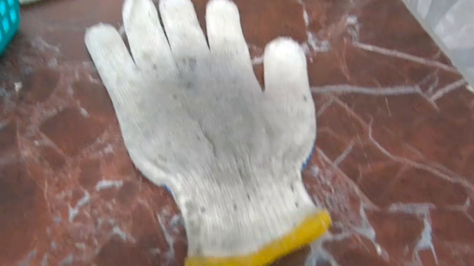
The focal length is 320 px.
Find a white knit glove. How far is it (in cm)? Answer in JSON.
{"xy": [210, 134], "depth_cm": 20.0}
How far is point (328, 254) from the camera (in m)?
0.17
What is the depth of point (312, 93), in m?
0.24
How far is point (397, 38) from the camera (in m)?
0.28
